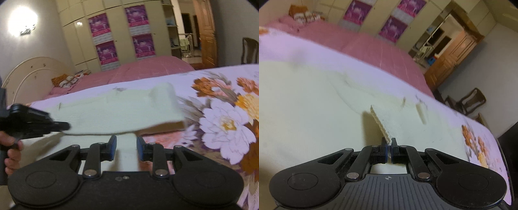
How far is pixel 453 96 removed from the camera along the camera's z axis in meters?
2.602

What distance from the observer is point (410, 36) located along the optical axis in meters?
2.026

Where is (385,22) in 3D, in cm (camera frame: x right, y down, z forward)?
(-3.7, -162.1, 176.6)

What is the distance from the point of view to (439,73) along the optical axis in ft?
9.507

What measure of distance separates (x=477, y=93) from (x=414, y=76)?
1.776m

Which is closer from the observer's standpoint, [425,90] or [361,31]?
[425,90]

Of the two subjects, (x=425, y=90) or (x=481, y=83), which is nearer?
(x=425, y=90)

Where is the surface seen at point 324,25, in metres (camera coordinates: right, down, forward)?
(-0.803, -1.093, 1.079)

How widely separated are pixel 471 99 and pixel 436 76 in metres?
1.183

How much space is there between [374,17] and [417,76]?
1.450 metres

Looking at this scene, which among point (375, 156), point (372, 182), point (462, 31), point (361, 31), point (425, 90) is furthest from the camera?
point (462, 31)

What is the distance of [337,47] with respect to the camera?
0.849 m

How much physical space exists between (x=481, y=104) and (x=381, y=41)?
7.189 feet

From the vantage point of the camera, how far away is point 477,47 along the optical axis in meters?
2.093

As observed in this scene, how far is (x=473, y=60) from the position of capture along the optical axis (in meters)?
2.203

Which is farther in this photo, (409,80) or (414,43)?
(414,43)

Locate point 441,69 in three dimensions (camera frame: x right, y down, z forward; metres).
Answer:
(1.431, -1.159, 2.888)

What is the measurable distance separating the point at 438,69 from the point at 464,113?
1.465 m

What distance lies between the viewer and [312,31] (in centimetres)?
83.5

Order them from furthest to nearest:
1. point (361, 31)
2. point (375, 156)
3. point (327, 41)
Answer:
point (361, 31) → point (327, 41) → point (375, 156)

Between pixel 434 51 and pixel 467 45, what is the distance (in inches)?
119.04

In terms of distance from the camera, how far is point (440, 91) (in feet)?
9.943

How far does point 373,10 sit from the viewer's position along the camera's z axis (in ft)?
5.064
